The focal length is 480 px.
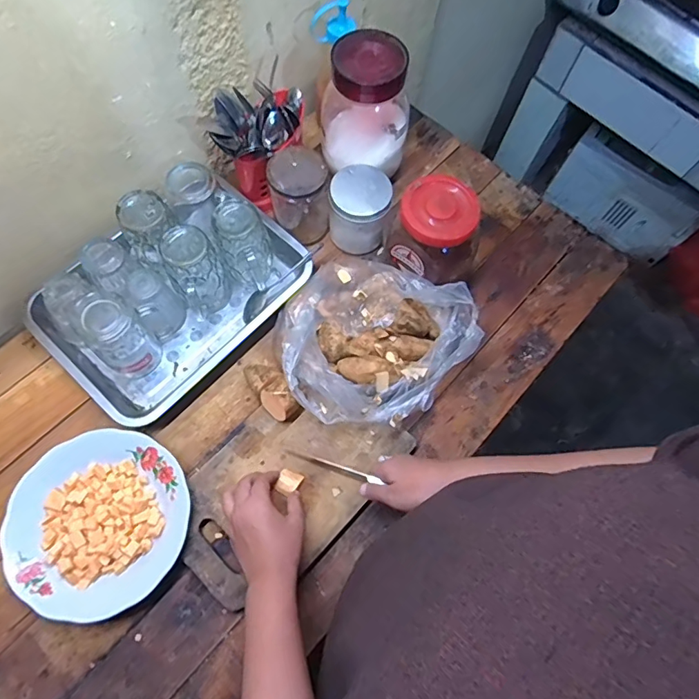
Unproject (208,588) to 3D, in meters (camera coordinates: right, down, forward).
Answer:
(-0.165, 0.281, 0.567)

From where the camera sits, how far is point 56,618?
53.4 centimetres

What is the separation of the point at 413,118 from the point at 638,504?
0.796 meters

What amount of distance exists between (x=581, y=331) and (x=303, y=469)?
1251mm

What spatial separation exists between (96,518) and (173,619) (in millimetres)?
150

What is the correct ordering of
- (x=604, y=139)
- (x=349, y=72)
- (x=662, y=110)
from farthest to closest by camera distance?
(x=604, y=139) → (x=662, y=110) → (x=349, y=72)

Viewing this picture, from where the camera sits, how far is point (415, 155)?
82.4 centimetres

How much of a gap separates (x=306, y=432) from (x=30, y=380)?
0.385 m

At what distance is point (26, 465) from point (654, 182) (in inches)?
66.76

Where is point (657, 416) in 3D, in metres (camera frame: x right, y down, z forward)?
(0.938, 0.205, 1.467)

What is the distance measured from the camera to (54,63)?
505 millimetres

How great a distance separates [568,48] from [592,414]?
1030 mm

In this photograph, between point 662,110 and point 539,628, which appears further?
point 662,110

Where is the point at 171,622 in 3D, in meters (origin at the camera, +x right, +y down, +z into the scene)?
(-0.209, 0.320, 0.565)

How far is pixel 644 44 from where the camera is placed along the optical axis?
1.162m

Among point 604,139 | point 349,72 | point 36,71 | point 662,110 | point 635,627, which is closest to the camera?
point 635,627

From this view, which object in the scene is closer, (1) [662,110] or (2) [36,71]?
(2) [36,71]

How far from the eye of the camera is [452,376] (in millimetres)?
689

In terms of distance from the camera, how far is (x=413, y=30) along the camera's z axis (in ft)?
3.019

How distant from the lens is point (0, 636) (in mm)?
553

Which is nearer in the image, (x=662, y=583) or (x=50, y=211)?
(x=662, y=583)

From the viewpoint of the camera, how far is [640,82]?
1184 millimetres

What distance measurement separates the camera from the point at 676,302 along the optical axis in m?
1.639
